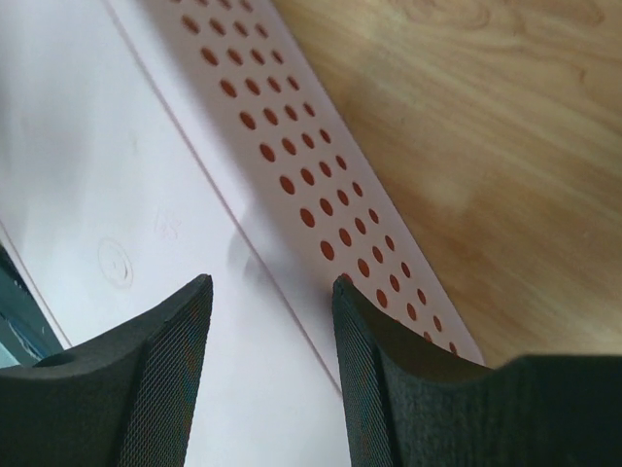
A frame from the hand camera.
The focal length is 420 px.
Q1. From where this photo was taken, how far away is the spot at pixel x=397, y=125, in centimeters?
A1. 19.8 centimeters.

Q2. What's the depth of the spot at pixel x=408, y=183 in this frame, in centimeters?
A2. 20.4 centimeters.

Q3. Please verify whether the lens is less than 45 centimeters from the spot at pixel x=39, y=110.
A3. Yep.

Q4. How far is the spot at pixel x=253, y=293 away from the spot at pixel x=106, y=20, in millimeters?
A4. 113 millimeters.

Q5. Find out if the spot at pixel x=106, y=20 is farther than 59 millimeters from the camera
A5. Yep.

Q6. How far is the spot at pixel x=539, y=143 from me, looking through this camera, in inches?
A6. 6.8 inches.

